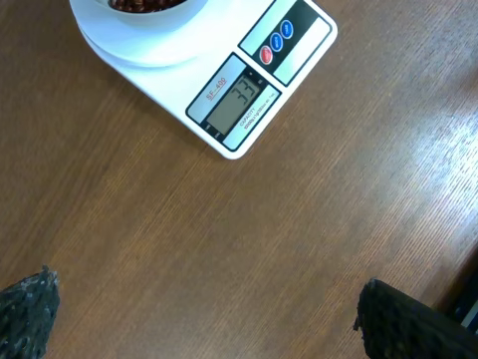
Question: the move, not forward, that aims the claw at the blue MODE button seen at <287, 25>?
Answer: right by 2.5 in, up by 2.8 in

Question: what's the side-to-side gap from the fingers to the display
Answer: right by 0.6 in

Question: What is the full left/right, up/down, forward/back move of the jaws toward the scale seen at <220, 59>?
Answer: right by 0.3 in, up by 1.7 in, forward by 8.8 in

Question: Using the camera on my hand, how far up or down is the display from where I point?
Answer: up by 0.2 in

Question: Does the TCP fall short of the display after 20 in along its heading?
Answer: no

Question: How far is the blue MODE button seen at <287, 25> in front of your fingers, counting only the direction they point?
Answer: ~9.4 in

